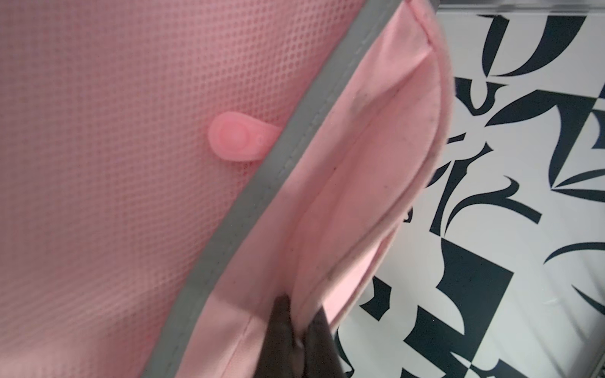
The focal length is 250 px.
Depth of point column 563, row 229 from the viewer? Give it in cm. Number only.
48.4

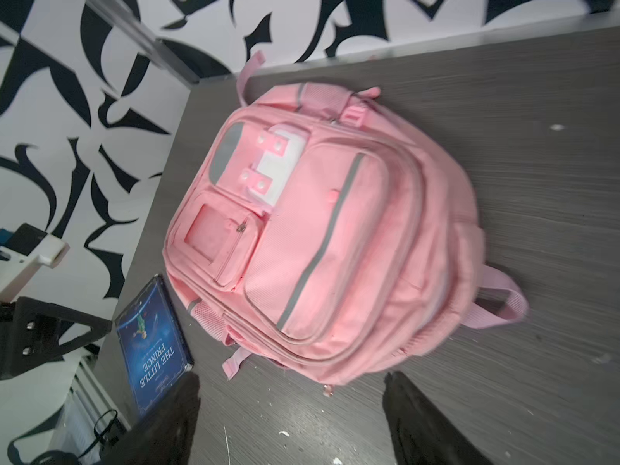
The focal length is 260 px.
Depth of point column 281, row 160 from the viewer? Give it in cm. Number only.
38.1

